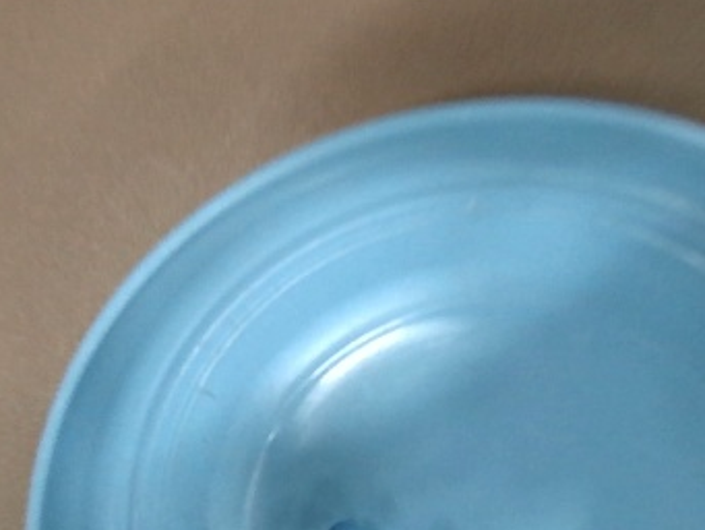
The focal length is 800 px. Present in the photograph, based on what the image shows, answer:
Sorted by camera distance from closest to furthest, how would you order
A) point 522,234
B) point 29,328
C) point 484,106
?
point 484,106 → point 522,234 → point 29,328

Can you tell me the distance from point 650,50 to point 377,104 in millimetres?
56

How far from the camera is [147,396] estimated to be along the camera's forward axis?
172mm

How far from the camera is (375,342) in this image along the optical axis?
172 millimetres

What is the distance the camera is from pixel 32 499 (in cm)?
16.3

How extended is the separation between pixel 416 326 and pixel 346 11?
6.7 cm

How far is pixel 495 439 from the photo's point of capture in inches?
6.73

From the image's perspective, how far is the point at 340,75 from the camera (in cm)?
17.2

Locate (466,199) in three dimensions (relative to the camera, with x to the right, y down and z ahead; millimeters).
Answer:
(23, -13, 160)

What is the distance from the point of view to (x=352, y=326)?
0.172m

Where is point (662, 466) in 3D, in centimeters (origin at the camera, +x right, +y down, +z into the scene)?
(6.6, 4.3, 16.6)

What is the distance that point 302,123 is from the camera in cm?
17.4

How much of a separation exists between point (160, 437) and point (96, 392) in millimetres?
20

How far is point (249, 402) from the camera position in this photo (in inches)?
6.96

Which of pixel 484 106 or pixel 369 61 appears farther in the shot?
pixel 369 61

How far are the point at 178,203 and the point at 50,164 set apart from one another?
3.1 centimetres

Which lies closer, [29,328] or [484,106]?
[484,106]

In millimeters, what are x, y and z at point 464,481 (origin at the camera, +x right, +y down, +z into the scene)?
(25, 48, 173)

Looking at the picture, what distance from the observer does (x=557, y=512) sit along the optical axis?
17.1 cm

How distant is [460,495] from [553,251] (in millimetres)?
57

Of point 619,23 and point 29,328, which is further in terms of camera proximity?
point 29,328

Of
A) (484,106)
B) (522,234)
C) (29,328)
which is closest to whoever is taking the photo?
(484,106)

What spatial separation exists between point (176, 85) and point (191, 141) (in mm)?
12
